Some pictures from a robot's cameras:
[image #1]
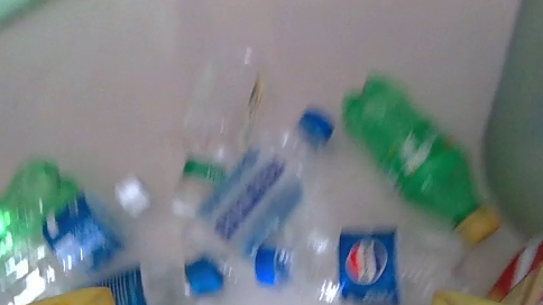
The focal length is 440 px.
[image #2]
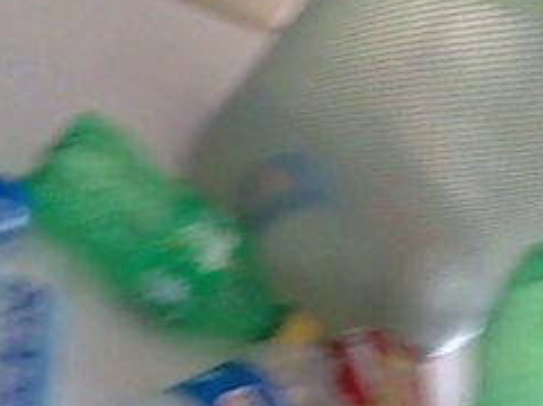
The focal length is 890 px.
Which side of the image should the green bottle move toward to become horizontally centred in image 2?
right
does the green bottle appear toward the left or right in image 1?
right
